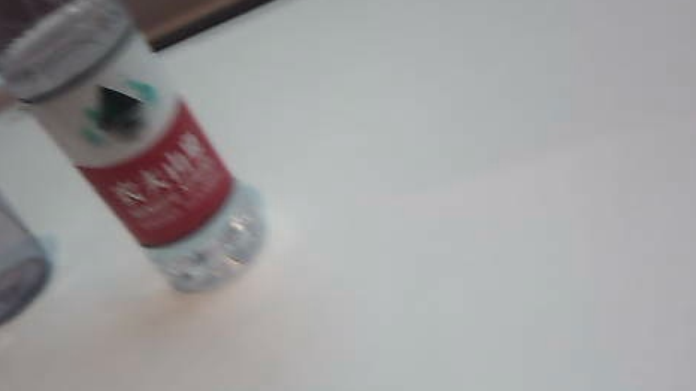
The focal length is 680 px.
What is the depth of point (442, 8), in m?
0.462
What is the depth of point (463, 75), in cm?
38.8
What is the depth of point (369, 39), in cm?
48.2
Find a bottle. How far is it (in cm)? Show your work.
Location: (42, 14)
Edges: (24, 103), (134, 25)
Size in pixels = sqrt((134 - 24)^2 + (103 - 25)^2) = 135 px
Physical size: about 5.8 cm
Distance from the camera = focal length * physical size / size in pixels = 680 * 5.8 / 135 = 29.2 cm
